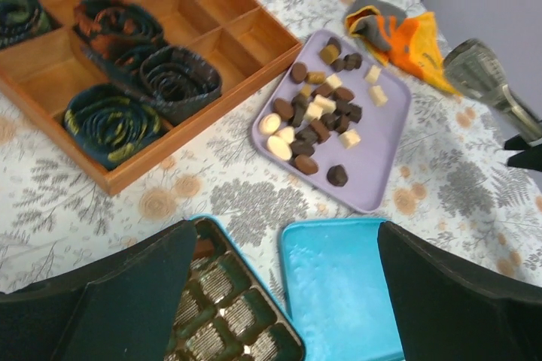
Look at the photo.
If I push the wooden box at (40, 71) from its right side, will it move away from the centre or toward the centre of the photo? away from the centre
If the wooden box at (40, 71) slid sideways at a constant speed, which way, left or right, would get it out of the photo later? right
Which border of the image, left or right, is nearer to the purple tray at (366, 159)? right
